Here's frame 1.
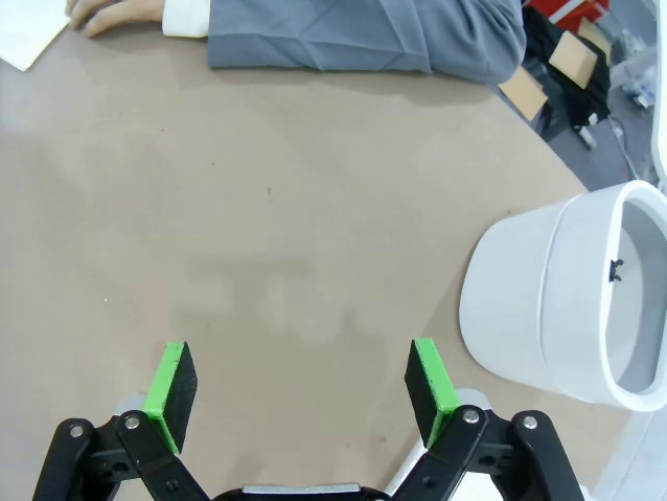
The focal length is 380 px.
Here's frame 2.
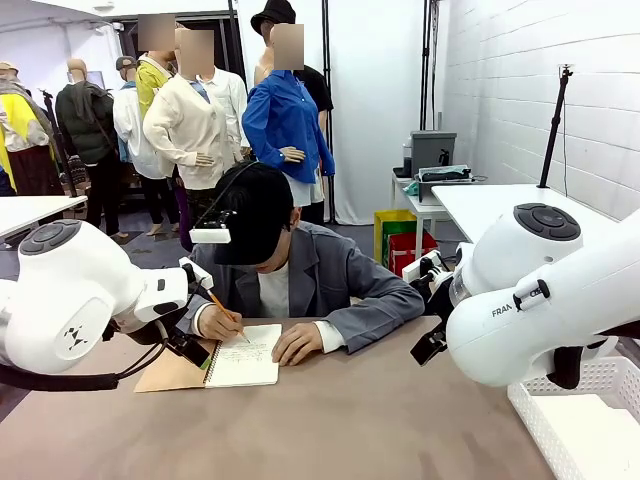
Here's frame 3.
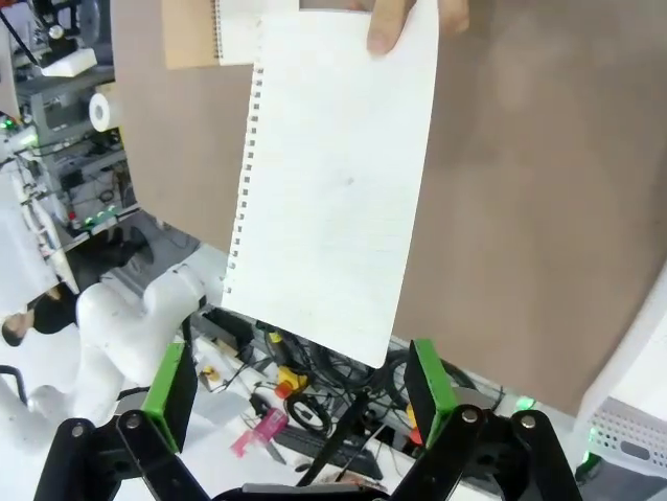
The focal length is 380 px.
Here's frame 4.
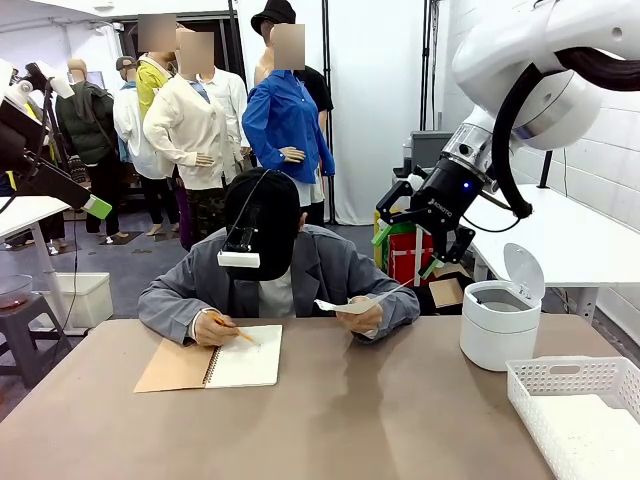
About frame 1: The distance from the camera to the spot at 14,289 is 20.0 cm.
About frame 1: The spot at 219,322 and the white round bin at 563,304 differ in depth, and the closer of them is the white round bin at 563,304.
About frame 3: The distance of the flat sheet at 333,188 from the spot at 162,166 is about 57.7 cm.
